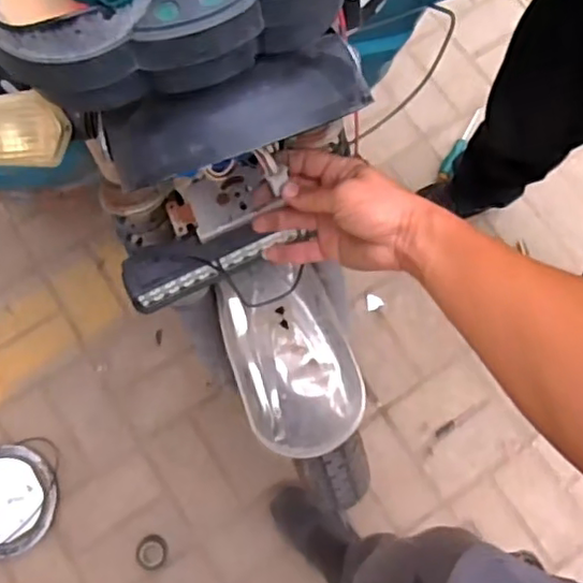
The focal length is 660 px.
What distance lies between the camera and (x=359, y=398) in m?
0.769

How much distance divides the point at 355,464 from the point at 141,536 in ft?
1.772

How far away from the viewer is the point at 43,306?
49.08 inches

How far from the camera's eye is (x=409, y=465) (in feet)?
4.047

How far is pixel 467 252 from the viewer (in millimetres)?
425

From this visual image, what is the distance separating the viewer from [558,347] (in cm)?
35.7

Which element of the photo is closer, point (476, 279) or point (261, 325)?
point (476, 279)

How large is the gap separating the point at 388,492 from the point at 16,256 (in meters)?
0.839

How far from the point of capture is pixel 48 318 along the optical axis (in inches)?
48.70

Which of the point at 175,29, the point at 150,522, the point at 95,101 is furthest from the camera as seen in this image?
the point at 150,522

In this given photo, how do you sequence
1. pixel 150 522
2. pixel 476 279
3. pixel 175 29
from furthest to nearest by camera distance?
pixel 150 522 → pixel 476 279 → pixel 175 29

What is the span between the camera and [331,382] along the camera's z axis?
74.8 centimetres

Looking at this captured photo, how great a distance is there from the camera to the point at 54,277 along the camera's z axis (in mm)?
1264

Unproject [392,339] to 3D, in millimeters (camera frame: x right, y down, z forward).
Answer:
(192, 90, 1266)

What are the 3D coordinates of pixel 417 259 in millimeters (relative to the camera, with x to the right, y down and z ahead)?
(89, -23, 465)

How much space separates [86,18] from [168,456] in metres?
1.018

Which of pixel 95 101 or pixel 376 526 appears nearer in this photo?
pixel 95 101

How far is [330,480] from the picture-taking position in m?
0.849

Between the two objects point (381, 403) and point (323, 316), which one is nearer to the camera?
point (323, 316)

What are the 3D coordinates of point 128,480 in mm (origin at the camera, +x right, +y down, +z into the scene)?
(-293, 336, 1204)

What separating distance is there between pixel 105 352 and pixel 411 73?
32.61 inches

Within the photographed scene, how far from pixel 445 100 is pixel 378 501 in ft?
2.642

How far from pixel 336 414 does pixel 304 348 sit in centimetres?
8.6
